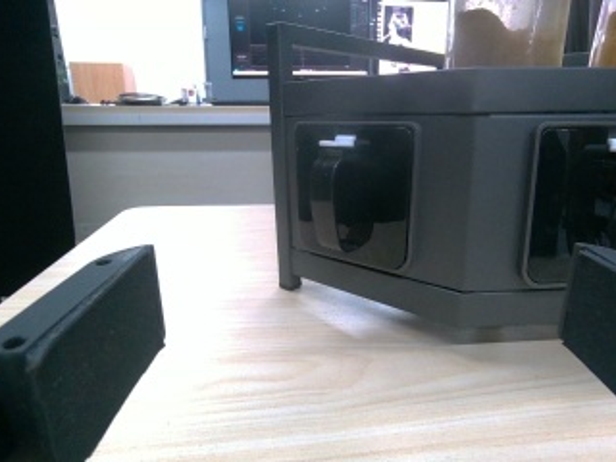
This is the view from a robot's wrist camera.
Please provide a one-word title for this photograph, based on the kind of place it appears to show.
Workspace
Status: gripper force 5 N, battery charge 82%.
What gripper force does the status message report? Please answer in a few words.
5 N
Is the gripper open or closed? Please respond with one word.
Open
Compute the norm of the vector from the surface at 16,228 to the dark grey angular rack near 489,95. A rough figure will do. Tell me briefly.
~143 centimetres
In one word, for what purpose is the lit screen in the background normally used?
Viewing
